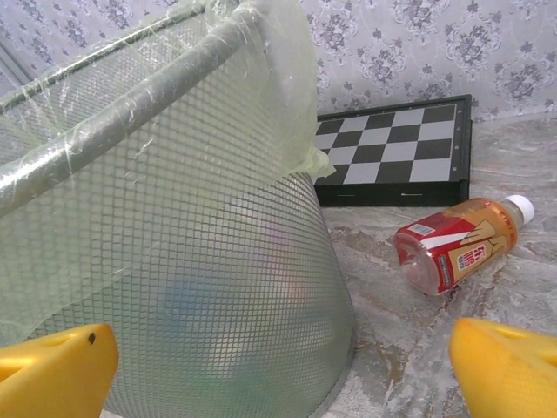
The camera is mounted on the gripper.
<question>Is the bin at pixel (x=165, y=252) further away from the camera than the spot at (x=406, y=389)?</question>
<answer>No.</answer>
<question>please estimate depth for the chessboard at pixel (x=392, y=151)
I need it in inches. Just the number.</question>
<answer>17.2</answer>
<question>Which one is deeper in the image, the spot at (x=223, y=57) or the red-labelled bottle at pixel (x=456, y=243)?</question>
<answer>red-labelled bottle at pixel (x=456, y=243)</answer>
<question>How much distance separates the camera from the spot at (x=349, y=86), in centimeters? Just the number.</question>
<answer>53.4</answer>
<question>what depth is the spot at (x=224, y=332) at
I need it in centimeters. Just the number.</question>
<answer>17.2</answer>
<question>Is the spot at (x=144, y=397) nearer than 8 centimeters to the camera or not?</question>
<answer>No.</answer>
